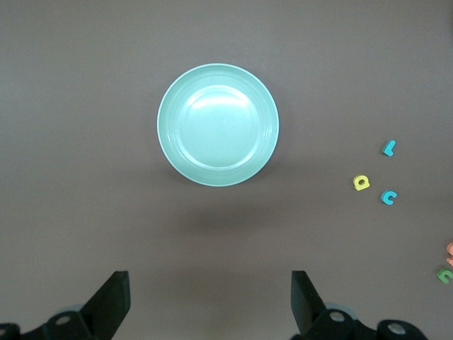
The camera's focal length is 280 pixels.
From where the picture was taken, the green plate is about 463 millimeters away.
The real-world width of the green plate is close to 198 millimeters.
